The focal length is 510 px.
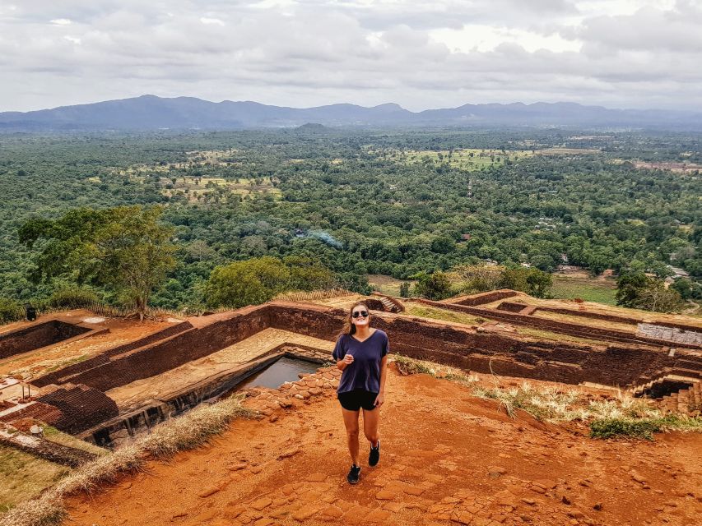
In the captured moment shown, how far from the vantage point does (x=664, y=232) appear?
50.6 m

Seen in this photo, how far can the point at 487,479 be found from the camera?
5.37m

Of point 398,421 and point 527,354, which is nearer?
point 398,421

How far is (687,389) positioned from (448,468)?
7.43m

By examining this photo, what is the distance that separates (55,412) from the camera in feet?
30.7

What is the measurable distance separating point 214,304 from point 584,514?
2019cm

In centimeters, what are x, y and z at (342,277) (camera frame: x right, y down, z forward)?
(-56, 98, 3447)

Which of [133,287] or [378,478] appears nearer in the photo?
[378,478]

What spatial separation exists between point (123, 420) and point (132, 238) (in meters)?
7.53

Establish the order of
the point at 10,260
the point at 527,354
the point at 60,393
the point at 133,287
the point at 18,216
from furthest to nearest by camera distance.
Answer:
the point at 18,216
the point at 10,260
the point at 133,287
the point at 527,354
the point at 60,393

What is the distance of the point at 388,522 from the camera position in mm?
4539

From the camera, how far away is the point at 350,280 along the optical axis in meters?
34.8

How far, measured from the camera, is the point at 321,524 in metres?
4.62

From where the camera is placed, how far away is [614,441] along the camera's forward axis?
272 inches

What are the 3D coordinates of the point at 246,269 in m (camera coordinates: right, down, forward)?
(-4.96, 0.29, 24.16)

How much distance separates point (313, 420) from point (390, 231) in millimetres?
43844

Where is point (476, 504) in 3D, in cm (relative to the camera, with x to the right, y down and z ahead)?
(118, 227, 477)

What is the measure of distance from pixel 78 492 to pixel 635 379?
1185 centimetres

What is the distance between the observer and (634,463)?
6.06 m

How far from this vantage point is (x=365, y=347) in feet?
16.0

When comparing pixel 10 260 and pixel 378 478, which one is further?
pixel 10 260

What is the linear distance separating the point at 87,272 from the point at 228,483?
12.3 meters

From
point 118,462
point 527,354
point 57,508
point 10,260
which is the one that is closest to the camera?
point 57,508
